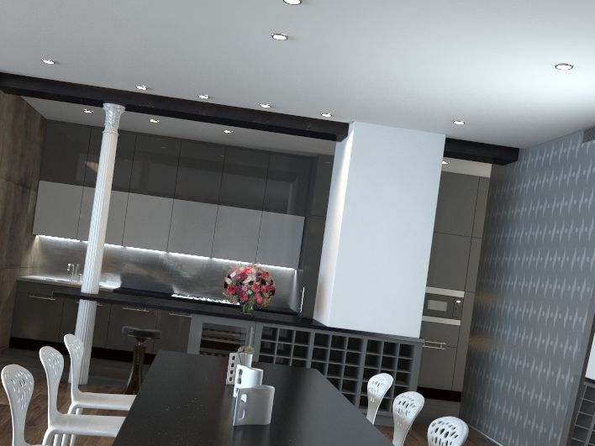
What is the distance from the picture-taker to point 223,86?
22.1ft

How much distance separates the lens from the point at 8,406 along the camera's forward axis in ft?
19.9

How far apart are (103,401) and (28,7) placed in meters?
2.73

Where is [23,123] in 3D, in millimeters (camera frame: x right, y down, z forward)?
(-3206, -1160, 8616)

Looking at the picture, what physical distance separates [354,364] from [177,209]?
3593 mm

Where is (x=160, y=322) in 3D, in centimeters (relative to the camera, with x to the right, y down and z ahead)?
(-175, 128, 940)

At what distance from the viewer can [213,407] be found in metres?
3.58

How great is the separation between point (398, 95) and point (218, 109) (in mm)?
2126

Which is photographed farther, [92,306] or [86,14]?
[92,306]

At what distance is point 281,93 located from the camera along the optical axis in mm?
6717

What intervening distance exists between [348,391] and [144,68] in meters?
3.70

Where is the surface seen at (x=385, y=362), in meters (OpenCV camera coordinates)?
(0.92, 1.46, 7.79)

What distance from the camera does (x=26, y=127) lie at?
28.8ft

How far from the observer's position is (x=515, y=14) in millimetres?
4222

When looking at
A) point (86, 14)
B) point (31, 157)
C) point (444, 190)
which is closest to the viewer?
point (86, 14)

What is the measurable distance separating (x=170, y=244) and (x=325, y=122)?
3182 millimetres

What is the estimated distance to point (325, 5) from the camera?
14.5 ft

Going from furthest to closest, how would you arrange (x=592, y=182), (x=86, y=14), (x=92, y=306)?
(x=92, y=306), (x=592, y=182), (x=86, y=14)

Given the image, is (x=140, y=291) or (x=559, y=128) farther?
(x=140, y=291)

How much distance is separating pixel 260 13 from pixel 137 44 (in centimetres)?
142

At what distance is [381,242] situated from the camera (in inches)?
295

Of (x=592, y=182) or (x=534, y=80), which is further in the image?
(x=592, y=182)

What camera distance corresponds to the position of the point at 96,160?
980 centimetres
